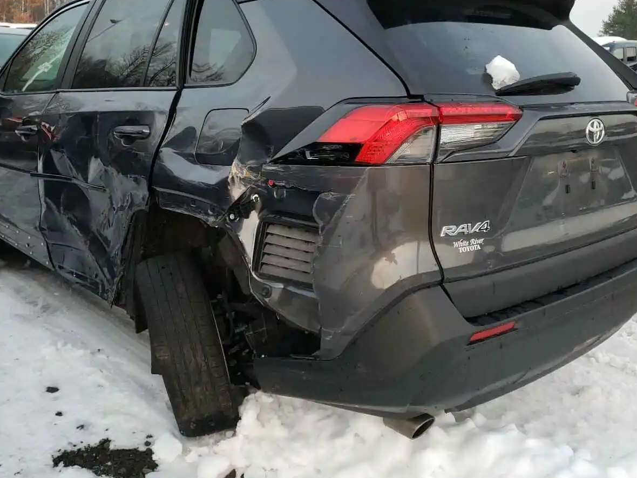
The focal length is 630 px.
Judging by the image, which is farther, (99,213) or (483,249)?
(99,213)

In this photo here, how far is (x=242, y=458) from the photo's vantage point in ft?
8.08

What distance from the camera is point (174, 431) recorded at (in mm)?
2663

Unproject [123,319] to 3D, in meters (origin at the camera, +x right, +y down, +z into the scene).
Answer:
(-1.14, 0.47, 3.73)

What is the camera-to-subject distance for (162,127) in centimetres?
249

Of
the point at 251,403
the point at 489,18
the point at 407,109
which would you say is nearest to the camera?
the point at 407,109

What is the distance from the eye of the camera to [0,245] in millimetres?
4720

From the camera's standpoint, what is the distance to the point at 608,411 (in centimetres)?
272

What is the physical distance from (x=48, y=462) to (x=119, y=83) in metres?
1.62

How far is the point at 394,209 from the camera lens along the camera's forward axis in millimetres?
1822

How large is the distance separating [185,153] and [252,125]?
403mm

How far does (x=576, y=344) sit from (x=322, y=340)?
3.02 feet

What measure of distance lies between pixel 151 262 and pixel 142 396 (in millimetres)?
684

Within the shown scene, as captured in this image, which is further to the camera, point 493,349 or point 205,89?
point 205,89

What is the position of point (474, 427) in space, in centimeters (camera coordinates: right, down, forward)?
(62, 75, 255)

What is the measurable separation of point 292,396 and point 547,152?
46.2 inches

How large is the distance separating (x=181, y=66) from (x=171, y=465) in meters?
1.57

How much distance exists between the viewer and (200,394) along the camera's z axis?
2522mm

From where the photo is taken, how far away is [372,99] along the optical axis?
1847 millimetres

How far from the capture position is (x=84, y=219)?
3.07 m

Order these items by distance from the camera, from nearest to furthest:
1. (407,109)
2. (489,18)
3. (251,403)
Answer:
1. (407,109)
2. (489,18)
3. (251,403)

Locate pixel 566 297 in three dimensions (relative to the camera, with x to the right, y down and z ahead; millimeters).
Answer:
(838, 198, 2138)
